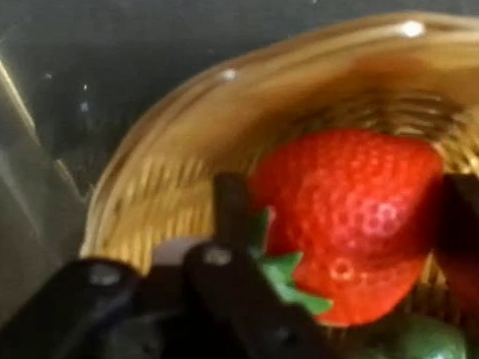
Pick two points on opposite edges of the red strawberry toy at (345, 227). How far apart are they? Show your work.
Physical size ≈ 3.6 cm
Edges: (271, 218), (433, 239)
Size in pixels = √((433 - 271)² + (239 - 218)²) = 163 px
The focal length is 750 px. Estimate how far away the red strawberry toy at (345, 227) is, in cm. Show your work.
Depth = focal length × physical size / size in pixels = 750 × 3.6 / 163 = 16.6 cm
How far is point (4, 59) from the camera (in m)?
0.22
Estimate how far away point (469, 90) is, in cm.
17.2
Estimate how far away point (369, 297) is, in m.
0.16
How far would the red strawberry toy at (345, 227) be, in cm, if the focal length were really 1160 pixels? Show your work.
Depth = focal length × physical size / size in pixels = 1160 × 3.6 / 163 = 25.6 cm
